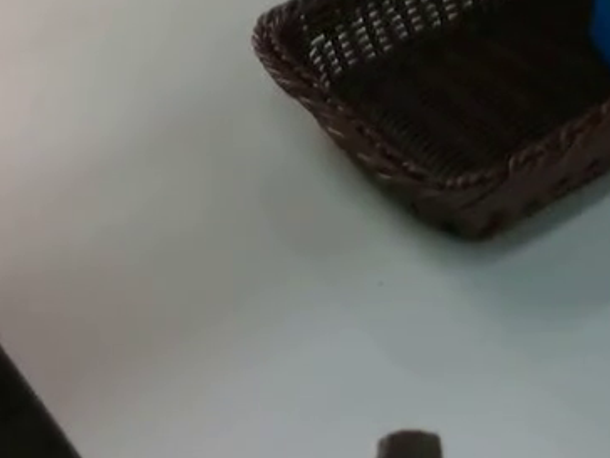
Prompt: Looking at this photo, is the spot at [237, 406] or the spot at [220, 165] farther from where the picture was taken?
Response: The spot at [220, 165]

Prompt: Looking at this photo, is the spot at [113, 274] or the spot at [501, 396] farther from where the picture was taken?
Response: The spot at [113, 274]

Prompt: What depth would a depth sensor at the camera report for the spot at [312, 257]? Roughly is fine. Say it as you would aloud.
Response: Fifty-three centimetres

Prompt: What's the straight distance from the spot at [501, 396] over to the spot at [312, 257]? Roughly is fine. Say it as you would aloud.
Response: Thirteen centimetres

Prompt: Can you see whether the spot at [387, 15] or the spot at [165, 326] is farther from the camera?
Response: The spot at [387, 15]

